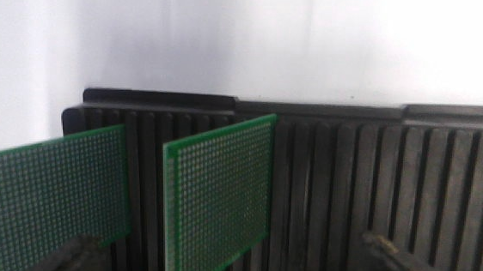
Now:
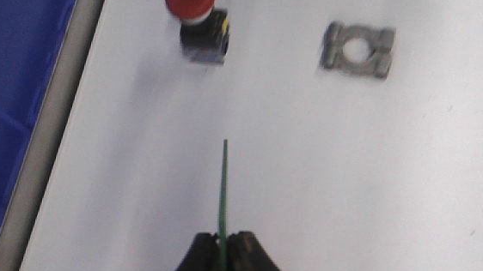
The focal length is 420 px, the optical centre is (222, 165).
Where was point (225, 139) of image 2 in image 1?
out of view
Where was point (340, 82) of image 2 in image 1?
out of view
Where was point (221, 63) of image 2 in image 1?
out of view
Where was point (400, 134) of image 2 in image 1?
out of view
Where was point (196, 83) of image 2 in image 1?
out of view
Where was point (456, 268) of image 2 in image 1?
out of view
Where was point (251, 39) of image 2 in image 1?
out of view
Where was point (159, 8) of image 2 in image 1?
out of view
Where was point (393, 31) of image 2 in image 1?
out of view
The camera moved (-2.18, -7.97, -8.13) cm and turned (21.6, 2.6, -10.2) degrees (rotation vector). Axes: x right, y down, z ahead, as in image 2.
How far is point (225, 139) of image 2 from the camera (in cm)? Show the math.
Match in image 1: out of view, so can't triangulate
Depth ≈ 35.4 cm
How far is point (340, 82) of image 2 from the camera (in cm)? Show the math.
Match in image 1: out of view, so can't triangulate
Depth ≈ 34.9 cm
